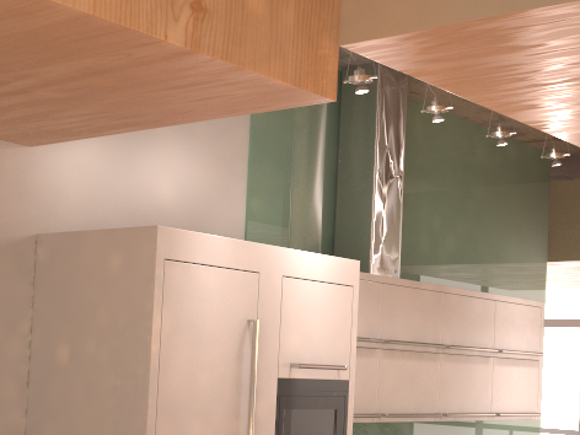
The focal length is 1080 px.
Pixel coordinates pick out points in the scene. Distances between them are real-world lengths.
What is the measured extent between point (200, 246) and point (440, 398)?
7.35 ft

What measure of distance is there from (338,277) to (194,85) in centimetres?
161

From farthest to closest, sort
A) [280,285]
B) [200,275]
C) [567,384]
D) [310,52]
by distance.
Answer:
[567,384]
[280,285]
[200,275]
[310,52]

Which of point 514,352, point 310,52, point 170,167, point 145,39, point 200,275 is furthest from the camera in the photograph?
point 514,352

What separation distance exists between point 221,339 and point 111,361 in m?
0.43

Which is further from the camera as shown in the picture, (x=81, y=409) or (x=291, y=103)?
(x=81, y=409)

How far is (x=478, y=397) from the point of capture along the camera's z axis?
6.13m

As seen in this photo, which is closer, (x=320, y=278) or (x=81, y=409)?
(x=81, y=409)

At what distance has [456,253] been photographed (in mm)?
6714

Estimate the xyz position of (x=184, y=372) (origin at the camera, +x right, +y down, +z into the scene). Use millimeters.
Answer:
(-390, 578, 4030)

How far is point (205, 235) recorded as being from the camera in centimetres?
416

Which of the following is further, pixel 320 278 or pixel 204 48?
pixel 320 278

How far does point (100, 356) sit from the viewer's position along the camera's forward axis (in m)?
4.10

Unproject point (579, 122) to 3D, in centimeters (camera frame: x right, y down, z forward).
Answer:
(113, -37, 421)

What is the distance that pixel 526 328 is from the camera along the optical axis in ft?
21.6

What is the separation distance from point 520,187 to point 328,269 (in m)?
3.04

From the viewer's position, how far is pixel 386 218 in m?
5.70

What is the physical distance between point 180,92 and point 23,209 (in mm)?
1262

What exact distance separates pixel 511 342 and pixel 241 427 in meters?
2.68

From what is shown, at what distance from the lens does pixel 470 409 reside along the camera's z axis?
6052mm

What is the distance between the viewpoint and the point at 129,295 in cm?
403

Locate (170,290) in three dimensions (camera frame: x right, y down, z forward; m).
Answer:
(-0.44, 0.27, 4.00)

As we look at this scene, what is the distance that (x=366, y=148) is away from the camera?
571cm
